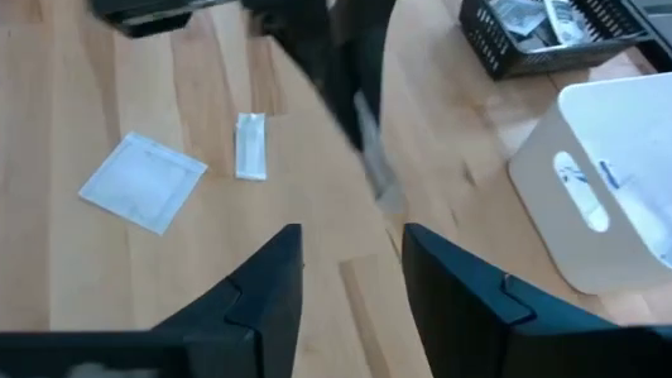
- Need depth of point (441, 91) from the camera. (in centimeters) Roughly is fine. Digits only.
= 38
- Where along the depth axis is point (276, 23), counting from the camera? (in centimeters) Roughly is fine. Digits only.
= 16
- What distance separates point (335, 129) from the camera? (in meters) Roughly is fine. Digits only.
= 0.33
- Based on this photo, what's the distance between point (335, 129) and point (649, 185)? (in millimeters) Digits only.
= 275
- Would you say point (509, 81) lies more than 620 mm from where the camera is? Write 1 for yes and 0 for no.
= 0
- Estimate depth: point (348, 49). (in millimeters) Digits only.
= 177
